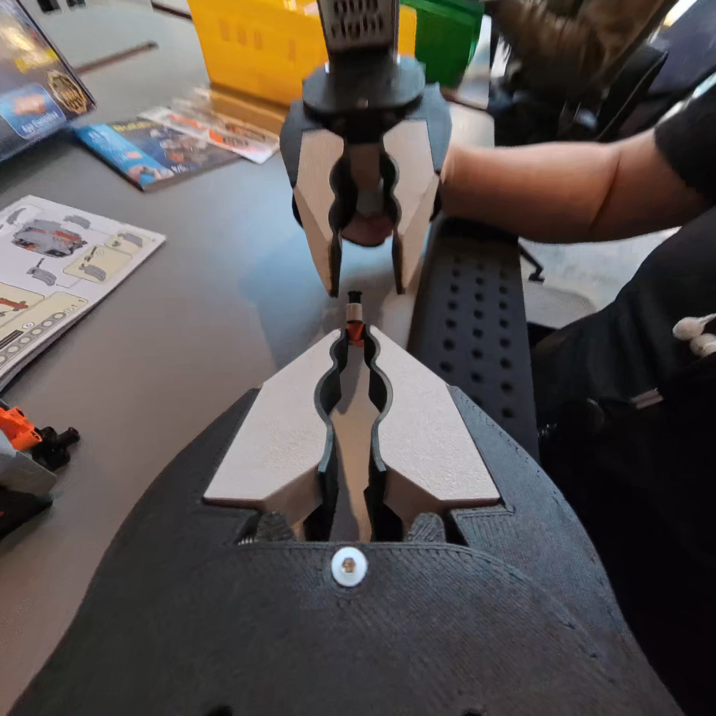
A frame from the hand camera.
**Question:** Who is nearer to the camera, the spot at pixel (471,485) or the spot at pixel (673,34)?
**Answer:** Looking at the spot at pixel (471,485) and the spot at pixel (673,34), the camera sits closer to the spot at pixel (471,485).

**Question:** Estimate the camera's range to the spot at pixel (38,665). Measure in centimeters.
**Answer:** From the viewpoint of this photo, the spot at pixel (38,665) is 12.8 centimetres away.

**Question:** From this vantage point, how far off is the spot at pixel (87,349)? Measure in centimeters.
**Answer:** The range from the camera to the spot at pixel (87,349) is 20.3 centimetres.

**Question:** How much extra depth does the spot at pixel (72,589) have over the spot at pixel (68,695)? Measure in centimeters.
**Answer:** Relative to the camera, the spot at pixel (72,589) is deeper than the spot at pixel (68,695) by 10.3 centimetres.

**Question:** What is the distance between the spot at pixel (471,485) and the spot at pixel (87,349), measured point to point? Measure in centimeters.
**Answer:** distance from the spot at pixel (471,485) to the spot at pixel (87,349) is roughly 25.2 centimetres

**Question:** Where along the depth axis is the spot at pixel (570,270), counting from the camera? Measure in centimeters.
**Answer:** The z-distance from the camera to the spot at pixel (570,270) is 158.7 centimetres.

